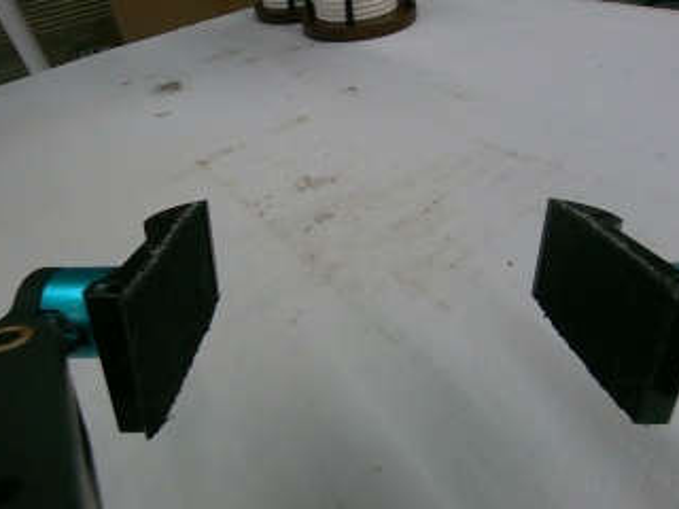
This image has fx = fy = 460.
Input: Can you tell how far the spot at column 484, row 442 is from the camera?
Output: 0.126 metres
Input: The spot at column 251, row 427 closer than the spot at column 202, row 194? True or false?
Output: True
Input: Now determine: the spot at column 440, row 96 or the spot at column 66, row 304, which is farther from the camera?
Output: The spot at column 440, row 96
